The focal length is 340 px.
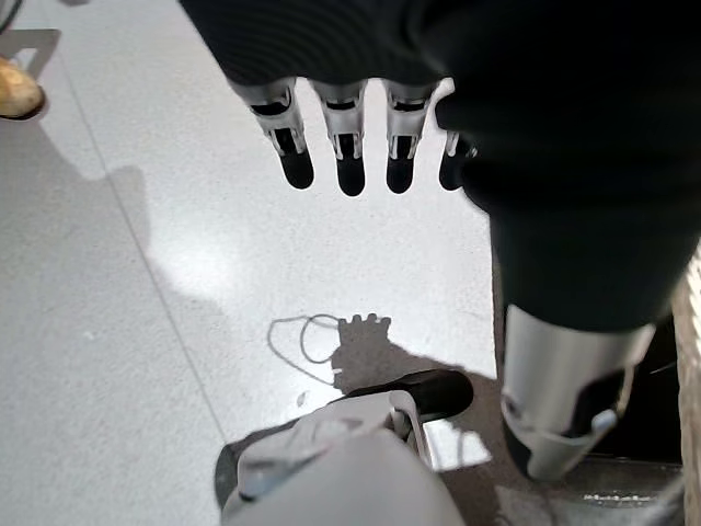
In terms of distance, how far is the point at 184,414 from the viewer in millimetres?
492

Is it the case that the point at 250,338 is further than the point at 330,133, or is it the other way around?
the point at 250,338

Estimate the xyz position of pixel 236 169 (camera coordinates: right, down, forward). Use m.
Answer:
(-0.218, -0.203, 0.616)

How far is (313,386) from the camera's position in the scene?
0.509 meters

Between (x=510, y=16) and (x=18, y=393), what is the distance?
70.7 centimetres

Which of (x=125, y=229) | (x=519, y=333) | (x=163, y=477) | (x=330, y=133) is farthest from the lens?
(x=125, y=229)

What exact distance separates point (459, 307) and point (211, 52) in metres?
0.519

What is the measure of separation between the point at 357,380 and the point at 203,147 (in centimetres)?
49.8

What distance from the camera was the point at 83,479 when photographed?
1.522 ft

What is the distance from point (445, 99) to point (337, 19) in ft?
0.081

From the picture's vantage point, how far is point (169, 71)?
0.680 m

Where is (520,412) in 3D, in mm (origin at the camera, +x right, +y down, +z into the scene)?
(41, 33, 87)

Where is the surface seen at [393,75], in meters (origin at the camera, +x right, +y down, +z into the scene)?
(0.008, -0.048, 0.079)

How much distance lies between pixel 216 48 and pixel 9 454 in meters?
0.666

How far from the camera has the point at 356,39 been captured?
0.067 meters

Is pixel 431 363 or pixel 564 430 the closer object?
pixel 564 430

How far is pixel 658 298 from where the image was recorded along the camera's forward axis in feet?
0.202

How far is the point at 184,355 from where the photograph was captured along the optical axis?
51.6 cm

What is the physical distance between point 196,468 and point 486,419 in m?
0.415

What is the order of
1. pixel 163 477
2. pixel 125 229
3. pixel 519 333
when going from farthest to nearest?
1. pixel 125 229
2. pixel 163 477
3. pixel 519 333

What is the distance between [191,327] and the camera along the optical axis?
0.528m

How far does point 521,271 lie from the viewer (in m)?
0.068

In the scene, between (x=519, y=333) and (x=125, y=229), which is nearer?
(x=519, y=333)
